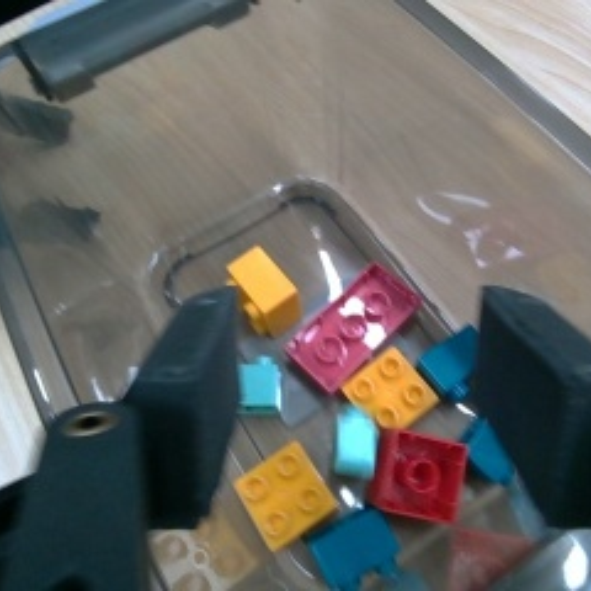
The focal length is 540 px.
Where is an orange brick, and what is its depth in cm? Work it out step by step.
Position in the image: (264, 289)
Endpoints: (246, 253), (285, 330)
Size in the image = √((285 - 246)² + (330 - 253)²) = 86 px
Real size ≈ 4.1 cm
Depth = focal length × real size / size in the image = 540 × 4.1 / 86 = 25.7 cm
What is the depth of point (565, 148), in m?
0.152
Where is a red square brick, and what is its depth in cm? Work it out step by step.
Position in the image: (419, 474)
Endpoints: (410, 518), (426, 433)
Size in the image = √((426 - 410)² + (518 - 433)²) = 86 px
Real size ≈ 3.3 cm
Depth = focal length × real size / size in the image = 540 × 3.3 / 86 = 20.7 cm
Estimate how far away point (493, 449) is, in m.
0.221
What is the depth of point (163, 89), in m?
0.240
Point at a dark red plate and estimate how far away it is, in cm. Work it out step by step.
Position in the image: (353, 326)
Endpoints: (306, 372), (400, 282)
Size in the image = √((400 - 306)² + (372 - 282)²) = 130 px
Real size ≈ 6.3 cm
Depth = focal length × real size / size in the image = 540 × 6.3 / 130 = 26.2 cm
